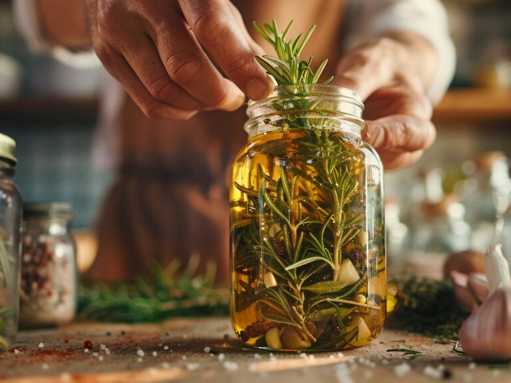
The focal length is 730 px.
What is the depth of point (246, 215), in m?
0.403
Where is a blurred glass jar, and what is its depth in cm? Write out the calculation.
Pixel: (47, 266)
Opposite edges: (45, 326), (49, 202)
Span in pixels = √((49 - 45)² + (326 - 202)²) = 124 px
Physical span ≈ 8.5 cm
Distance from the camera = focal length · physical span / span in pixels = 730 · 8.5 / 124 = 50.0 cm
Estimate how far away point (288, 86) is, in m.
0.406
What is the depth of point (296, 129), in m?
0.406
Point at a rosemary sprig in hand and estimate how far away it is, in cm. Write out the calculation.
Pixel: (288, 57)
Opposite edges: (255, 21), (312, 84)
Span in pixels = √((312 - 255)² + (84 - 21)²) = 85 px
Physical span ≈ 4.8 cm
Distance from the camera = focal length · physical span / span in pixels = 730 · 4.8 / 85 = 41.2 cm
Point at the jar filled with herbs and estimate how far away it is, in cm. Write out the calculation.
Pixel: (306, 216)
Opposite edges: (298, 39), (312, 347)
Span in pixels = √((312 - 298)² + (347 - 39)²) = 308 px
Physical span ≈ 16.7 cm
Distance from the camera = focal length · physical span / span in pixels = 730 · 16.7 / 308 = 39.6 cm
